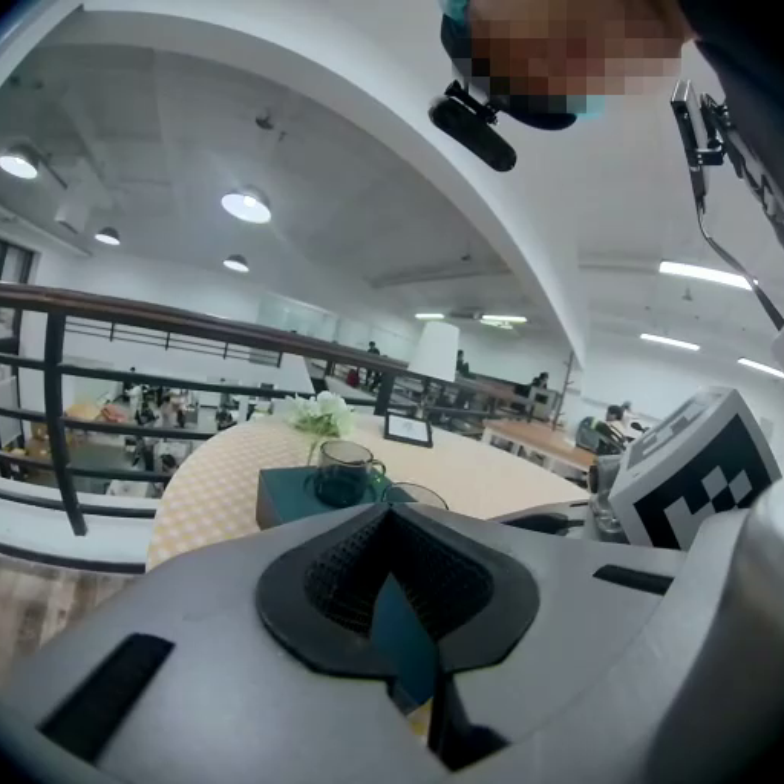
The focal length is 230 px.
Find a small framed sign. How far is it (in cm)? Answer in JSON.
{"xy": [414, 431], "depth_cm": 67.1}
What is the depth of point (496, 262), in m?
3.291
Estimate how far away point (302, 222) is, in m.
3.377
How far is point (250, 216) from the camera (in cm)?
173.9
